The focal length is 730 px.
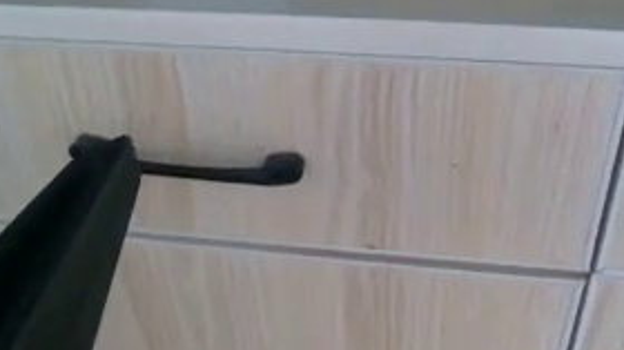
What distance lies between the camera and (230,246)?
39.1 centimetres

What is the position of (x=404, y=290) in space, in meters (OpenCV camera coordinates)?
(0.051, 0.063, 0.389)

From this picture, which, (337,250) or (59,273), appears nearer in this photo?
(59,273)

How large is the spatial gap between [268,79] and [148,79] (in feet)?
0.176

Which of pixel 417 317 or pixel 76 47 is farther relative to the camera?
pixel 417 317

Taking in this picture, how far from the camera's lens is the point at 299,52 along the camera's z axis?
0.981 feet

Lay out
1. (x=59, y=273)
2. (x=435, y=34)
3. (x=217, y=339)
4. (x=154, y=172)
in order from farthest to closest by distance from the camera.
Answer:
(x=217, y=339)
(x=154, y=172)
(x=435, y=34)
(x=59, y=273)

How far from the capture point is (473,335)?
40.4 cm

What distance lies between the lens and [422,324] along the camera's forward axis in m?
0.405

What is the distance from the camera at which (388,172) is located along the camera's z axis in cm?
33.5

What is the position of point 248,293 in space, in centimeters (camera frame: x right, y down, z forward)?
(-3.4, 6.7, 41.2)

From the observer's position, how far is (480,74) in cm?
29.1

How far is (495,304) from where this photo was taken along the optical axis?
386 mm

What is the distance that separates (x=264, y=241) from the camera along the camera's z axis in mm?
383

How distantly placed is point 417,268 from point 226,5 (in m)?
0.163

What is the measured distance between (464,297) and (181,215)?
155mm

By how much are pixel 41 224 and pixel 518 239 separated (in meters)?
0.289

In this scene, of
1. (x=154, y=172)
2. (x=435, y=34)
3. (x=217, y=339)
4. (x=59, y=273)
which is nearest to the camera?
(x=59, y=273)

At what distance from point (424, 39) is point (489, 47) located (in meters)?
0.026

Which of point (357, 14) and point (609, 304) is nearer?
point (357, 14)

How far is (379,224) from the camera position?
1.176ft

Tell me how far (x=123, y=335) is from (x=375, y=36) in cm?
26.5

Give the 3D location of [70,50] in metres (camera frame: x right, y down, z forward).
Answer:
(-0.101, -0.052, 0.319)
